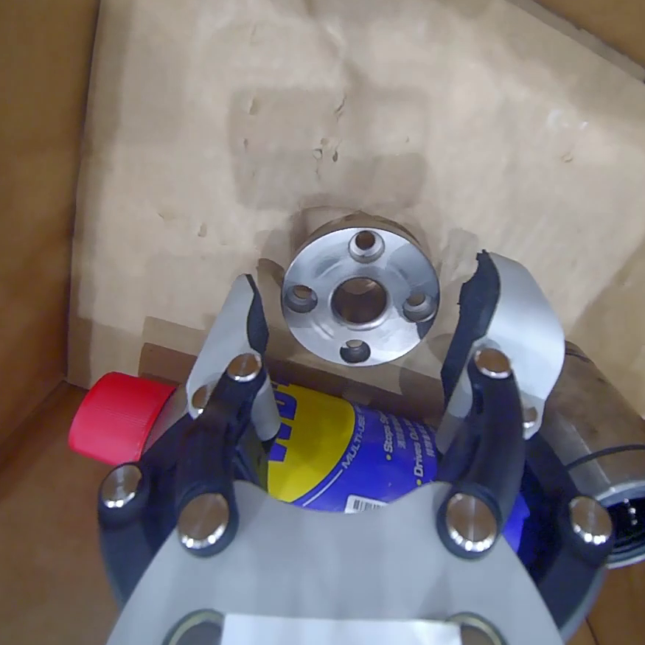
greater camera distance (the red cap located at column 117, row 415, the metal cylinder located at column 620, row 465) - the red cap
breadth of the red cap located at column 117, row 415 - 0.027 m
measured depth of the round metal flange located at column 359, row 302 - 0.130 m
